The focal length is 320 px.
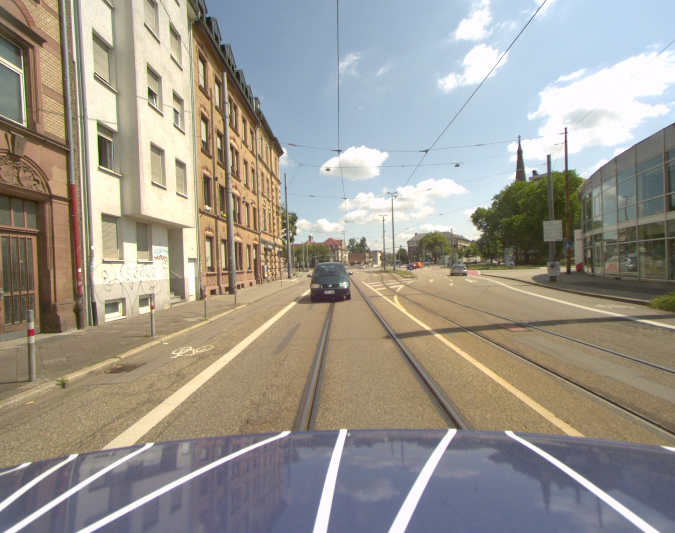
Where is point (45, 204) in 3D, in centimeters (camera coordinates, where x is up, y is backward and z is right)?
(152, -814, -720)

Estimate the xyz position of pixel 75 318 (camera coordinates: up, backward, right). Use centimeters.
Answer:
(-135, -855, -682)

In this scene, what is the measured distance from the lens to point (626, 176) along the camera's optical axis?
714 inches

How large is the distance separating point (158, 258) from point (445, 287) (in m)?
14.9

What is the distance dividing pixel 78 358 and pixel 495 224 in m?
80.9

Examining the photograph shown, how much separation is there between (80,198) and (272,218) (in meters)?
25.3

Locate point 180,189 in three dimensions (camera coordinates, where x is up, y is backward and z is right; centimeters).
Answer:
(324, -1385, -664)

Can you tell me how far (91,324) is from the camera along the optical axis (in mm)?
9143

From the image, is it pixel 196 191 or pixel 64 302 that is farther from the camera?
pixel 196 191

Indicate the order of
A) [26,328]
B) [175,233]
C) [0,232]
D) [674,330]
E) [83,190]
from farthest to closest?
1. [175,233]
2. [83,190]
3. [26,328]
4. [0,232]
5. [674,330]

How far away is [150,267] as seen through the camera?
40.0ft

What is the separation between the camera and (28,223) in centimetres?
814

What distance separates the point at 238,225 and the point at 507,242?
6507 cm

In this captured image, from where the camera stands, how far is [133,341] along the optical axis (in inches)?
308

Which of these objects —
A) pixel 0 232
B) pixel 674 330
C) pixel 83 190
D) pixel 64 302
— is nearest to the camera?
pixel 674 330

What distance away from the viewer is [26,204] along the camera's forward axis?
7.78 m

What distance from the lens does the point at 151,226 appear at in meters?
12.3

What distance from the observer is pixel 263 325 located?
9.64m

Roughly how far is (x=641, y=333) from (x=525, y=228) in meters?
64.7

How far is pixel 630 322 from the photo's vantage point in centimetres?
759

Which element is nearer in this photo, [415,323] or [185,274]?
[415,323]

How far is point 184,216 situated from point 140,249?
2.45 m
